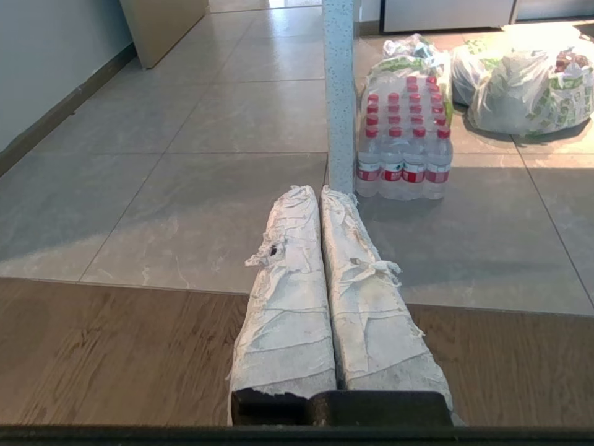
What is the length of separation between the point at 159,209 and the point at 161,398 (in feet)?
2.011

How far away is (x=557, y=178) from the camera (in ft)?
3.877

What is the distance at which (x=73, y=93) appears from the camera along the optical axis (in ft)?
5.872

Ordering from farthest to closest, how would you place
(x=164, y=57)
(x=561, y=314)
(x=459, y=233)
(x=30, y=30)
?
(x=164, y=57)
(x=30, y=30)
(x=459, y=233)
(x=561, y=314)

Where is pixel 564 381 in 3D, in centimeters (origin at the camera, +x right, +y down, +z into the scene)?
(50.4, 30.0, 76.4)

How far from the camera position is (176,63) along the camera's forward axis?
6.979ft

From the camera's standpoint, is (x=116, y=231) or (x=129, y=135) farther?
(x=129, y=135)

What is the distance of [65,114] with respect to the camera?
68.67 inches

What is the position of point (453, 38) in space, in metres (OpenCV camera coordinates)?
(0.808, -0.954, 2.098)

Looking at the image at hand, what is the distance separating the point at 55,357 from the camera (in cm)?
86.6

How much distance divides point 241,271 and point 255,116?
0.841 metres

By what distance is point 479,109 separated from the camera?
1.368 m

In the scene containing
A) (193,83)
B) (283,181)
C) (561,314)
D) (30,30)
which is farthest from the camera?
(193,83)

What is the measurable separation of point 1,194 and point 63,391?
886 millimetres

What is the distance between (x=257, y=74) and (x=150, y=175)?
870 millimetres

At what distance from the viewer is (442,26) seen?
6.974ft

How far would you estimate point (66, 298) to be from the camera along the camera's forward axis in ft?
3.232

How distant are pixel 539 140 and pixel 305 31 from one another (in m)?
1.571

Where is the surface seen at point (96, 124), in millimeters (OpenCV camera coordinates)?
(-856, -418, 1671)

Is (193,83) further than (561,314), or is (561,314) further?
(193,83)

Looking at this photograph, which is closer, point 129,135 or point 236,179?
point 236,179

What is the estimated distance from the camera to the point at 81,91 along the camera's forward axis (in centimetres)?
183.6

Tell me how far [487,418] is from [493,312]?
0.239m
